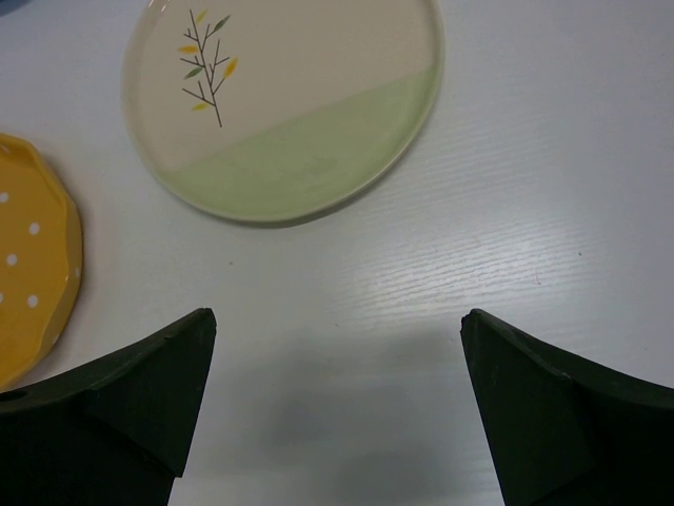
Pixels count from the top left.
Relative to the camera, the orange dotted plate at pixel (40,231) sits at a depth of 10.8 inches.
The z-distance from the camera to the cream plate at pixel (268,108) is 10.3 inches.
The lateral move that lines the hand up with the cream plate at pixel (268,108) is 1.7 inches to the left.
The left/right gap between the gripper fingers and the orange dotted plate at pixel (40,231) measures 7.9 inches to the left.
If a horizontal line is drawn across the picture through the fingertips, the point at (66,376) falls below it.
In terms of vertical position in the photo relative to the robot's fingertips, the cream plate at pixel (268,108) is further up.
